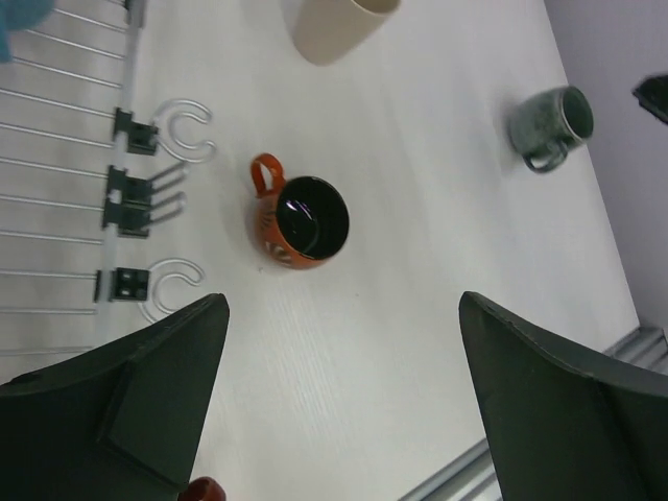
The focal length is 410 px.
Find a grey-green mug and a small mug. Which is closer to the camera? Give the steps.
Grey-green mug: at (551, 123), depth ≈ 53.6 cm
Small mug: at (300, 217), depth ≈ 38.7 cm
Depths: 38.7 < 53.6
Closer to the camera: small mug
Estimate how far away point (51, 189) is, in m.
0.303
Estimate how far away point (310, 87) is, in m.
0.437
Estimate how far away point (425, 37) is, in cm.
54.4
